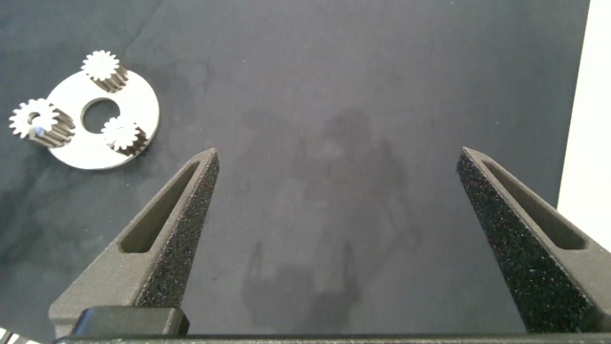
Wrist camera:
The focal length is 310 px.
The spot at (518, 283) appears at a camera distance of 9 centimetres.
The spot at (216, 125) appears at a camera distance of 40 centimetres.
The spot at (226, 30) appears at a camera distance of 44 centimetres.
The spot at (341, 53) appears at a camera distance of 44 centimetres.
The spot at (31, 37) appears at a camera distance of 42 centimetres.
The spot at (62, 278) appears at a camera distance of 34 centimetres.
